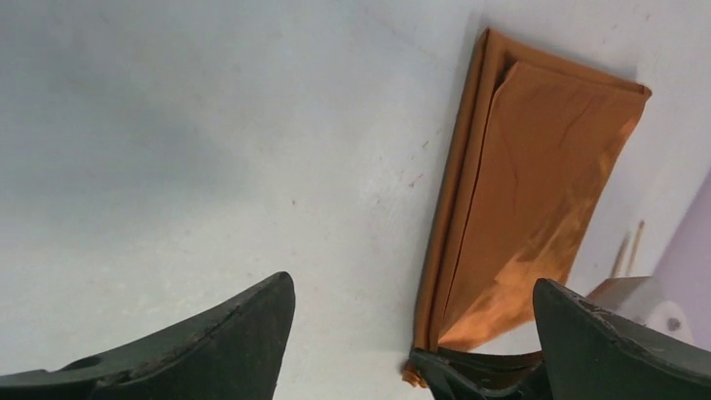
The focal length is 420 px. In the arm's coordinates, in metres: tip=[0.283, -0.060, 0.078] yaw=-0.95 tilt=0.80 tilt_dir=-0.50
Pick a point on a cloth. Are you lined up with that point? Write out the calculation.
Cloth: at (548, 111)
Spot straight below the gripper: (307, 215)
Gap right in the image ≈ 0.183 m
Gap up in the image ≈ 0.015 m
Image right, in the arm's axes = (cos(yaw), sin(yaw)) = (cos(-0.95), sin(-0.95)) = (0.582, -0.813)
Image up, in the arm's axes = (-sin(yaw), cos(yaw)) = (0.813, 0.582)
Move = gap right × image right + gap up × image up = 0.183 × (0.582, -0.813) + 0.015 × (0.813, 0.582) = (0.119, -0.140) m
New position = tip + move = (0.283, -0.060) + (0.119, -0.140) = (0.402, -0.200) m
Length of the move = √(0.119² + (-0.140)²) = 0.184 m
Lined up (within 0.02 m)? 0.184 ≥ 0.02, so no
